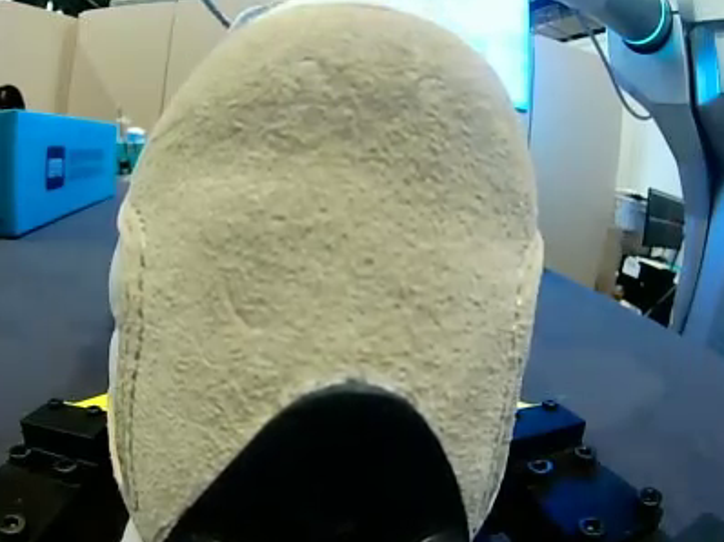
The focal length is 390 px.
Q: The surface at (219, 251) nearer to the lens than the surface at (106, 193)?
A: yes
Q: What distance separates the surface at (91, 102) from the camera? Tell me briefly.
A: Somewhere near 195.4 cm.
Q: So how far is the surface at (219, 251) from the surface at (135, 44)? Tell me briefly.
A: Straight line: 277.1 cm.
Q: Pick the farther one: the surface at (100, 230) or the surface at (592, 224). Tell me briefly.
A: It's the surface at (592, 224).
